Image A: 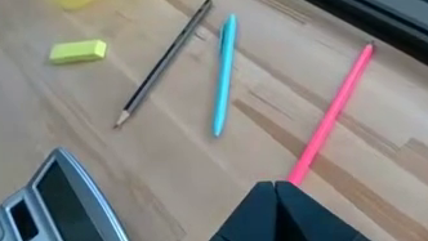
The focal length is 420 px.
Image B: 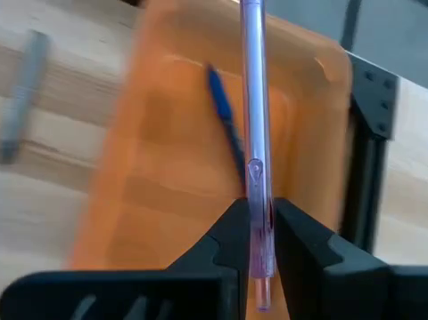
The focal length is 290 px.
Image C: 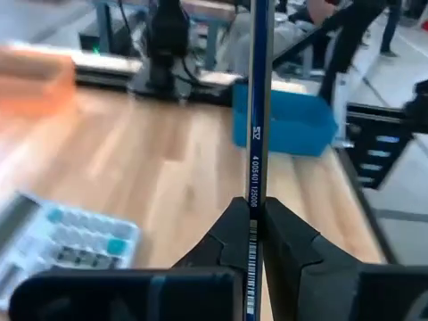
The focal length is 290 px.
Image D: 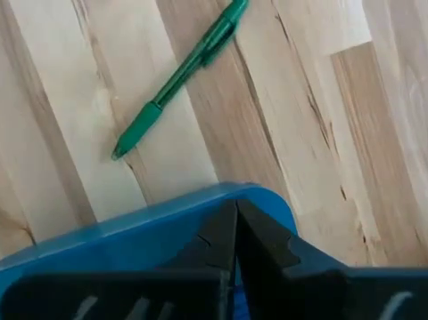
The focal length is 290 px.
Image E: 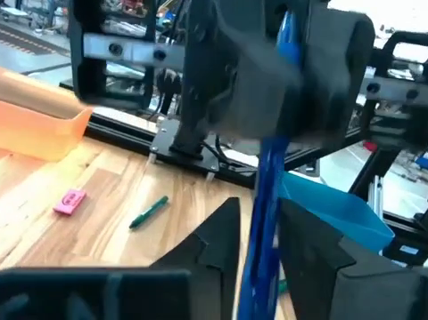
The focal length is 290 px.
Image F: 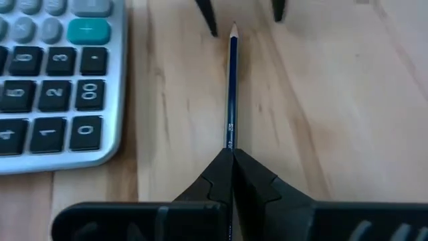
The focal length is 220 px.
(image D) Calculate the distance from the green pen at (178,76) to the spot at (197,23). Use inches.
1.4
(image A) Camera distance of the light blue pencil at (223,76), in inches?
13.5
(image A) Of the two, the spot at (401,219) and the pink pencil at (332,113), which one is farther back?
pink pencil at (332,113)
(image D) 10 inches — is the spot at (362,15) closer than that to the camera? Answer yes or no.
Yes.
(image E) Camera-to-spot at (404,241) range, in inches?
24.0
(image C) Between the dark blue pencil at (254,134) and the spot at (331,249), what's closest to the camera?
spot at (331,249)
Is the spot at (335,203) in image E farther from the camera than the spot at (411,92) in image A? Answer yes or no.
Yes.
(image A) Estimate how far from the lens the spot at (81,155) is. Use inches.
12.3
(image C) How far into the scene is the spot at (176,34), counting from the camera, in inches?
22.3
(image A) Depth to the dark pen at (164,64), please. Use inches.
14.5
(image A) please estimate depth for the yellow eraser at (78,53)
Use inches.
15.2
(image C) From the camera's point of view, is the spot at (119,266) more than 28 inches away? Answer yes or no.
No.
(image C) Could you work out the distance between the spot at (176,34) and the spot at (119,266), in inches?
17.4
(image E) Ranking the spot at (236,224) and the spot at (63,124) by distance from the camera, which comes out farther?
spot at (63,124)
